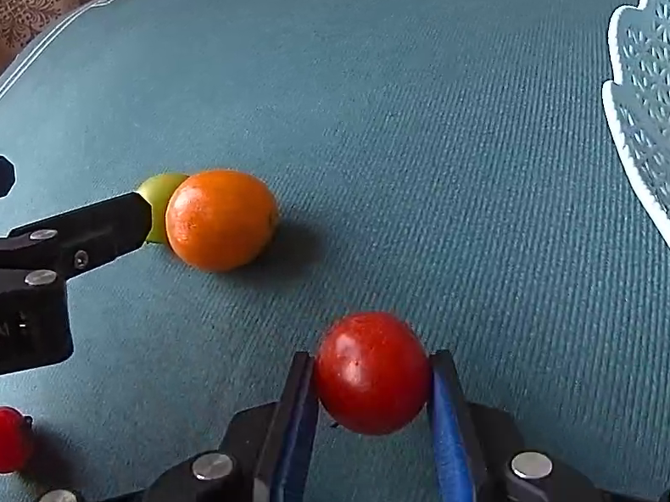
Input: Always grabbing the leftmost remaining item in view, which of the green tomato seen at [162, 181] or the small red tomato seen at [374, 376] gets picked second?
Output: the small red tomato
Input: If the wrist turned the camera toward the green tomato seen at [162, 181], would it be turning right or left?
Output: left
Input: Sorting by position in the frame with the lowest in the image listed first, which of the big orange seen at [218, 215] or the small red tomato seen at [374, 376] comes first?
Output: the small red tomato
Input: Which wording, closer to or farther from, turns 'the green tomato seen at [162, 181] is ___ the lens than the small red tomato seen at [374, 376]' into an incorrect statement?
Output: closer to
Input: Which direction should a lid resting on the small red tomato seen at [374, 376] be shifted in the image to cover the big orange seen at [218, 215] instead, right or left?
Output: left
